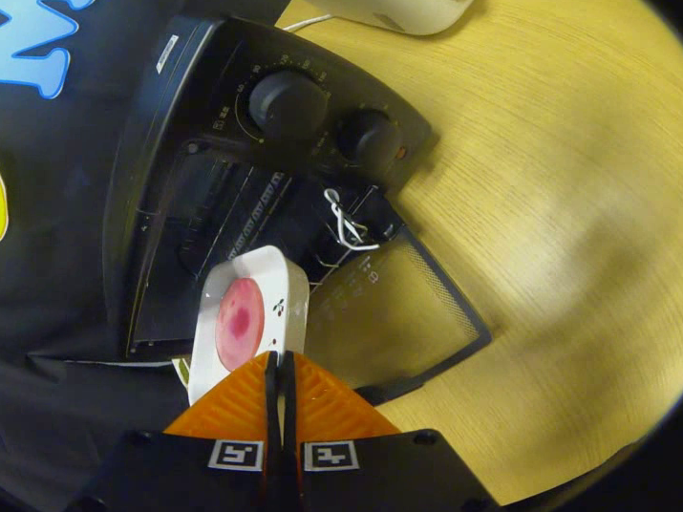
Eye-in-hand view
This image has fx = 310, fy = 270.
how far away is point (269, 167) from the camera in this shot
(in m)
0.155 metres.
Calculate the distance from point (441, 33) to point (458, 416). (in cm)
38.8 centimetres.
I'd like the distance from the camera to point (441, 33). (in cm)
21.7 centimetres.
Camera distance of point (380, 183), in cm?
21.9 centimetres.
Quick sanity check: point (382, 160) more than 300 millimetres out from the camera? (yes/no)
No.
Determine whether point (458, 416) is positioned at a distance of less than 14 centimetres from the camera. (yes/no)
No.
